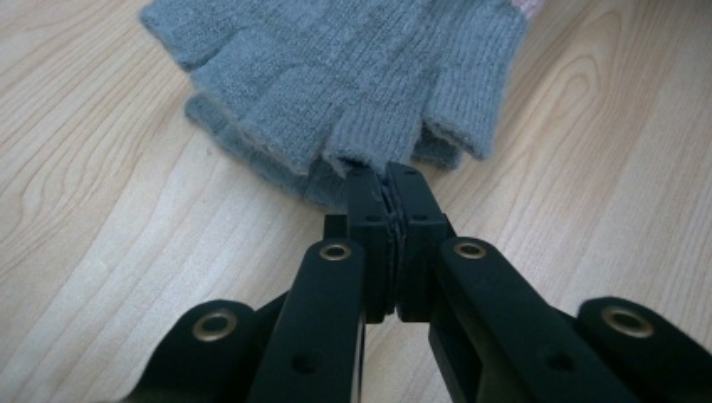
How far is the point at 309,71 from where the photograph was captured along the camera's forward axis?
0.129 meters

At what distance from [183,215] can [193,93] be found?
6.0 centimetres

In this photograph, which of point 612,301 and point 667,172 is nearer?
point 612,301

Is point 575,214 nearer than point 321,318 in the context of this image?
No

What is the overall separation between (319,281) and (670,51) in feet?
0.736

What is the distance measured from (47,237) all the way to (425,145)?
0.154 meters

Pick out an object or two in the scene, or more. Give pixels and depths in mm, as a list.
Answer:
- glove (336, 76): 130 mm

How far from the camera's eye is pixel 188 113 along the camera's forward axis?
160mm

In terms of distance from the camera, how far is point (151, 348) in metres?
0.130

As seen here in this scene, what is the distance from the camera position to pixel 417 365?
130mm

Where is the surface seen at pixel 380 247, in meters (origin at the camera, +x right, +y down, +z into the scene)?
(0.005, 0.010, 0.083)

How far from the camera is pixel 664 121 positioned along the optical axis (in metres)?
0.170

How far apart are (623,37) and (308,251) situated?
20.9 cm

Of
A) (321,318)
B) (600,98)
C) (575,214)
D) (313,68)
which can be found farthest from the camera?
(600,98)

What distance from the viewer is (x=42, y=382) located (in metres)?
0.125

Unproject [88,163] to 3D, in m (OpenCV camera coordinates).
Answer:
(-0.115, -0.016, 0.155)

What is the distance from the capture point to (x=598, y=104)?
173mm

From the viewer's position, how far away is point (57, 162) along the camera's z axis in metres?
0.155
